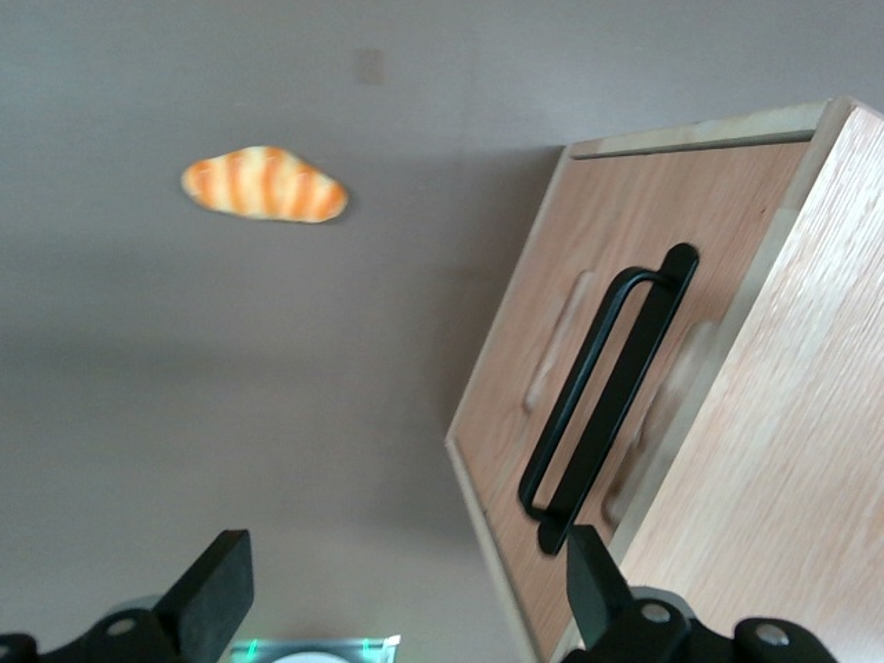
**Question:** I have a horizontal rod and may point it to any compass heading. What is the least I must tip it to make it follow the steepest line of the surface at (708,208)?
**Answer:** 88 degrees

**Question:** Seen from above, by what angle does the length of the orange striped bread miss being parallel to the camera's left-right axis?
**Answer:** 5 degrees

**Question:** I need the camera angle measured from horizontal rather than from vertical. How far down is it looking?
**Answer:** 71 degrees

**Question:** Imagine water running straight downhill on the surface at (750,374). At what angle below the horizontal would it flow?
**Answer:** 0 degrees

